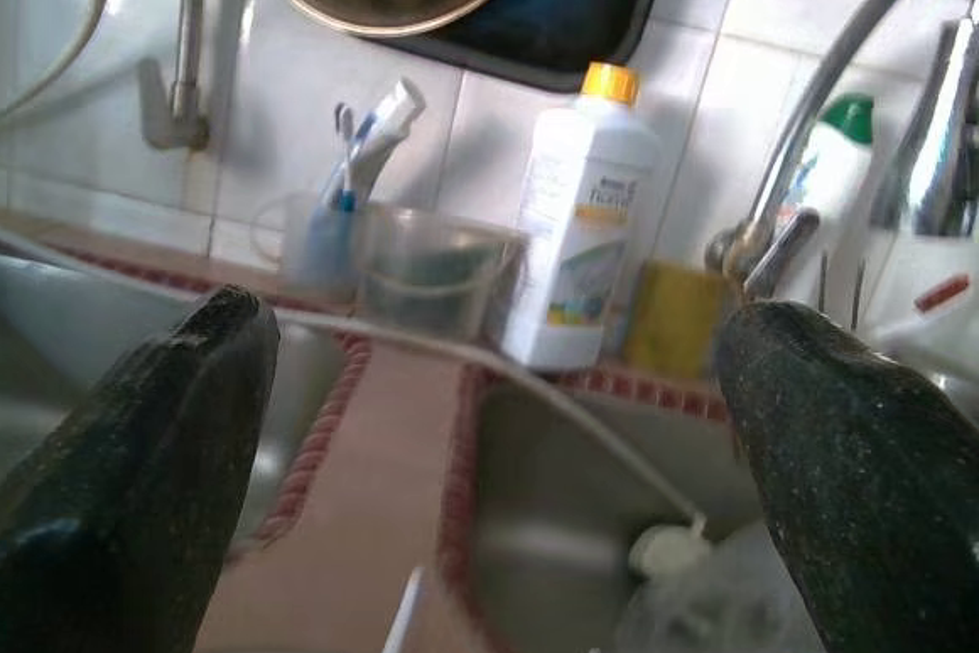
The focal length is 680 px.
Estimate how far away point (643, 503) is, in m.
0.544
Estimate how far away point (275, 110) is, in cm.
58.3
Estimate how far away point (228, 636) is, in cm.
22.6
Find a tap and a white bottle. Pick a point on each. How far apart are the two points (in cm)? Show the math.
Tap: at (929, 194), depth ≈ 37.1 cm
White bottle: at (594, 157), depth ≈ 47.4 cm
Offset across the image ≈ 16.5 cm
Depth offset = 47.4 - 37.1 = 10.3 cm
Total distance = √(offset across the image² + depth offset²) = √(16.5² + 10.3²) = 19.5 cm
